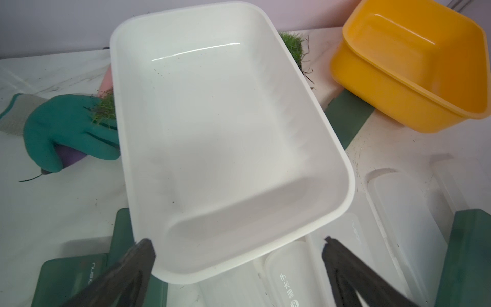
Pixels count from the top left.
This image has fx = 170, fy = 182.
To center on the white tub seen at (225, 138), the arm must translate left.
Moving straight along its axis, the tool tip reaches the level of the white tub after twenty centimetres.
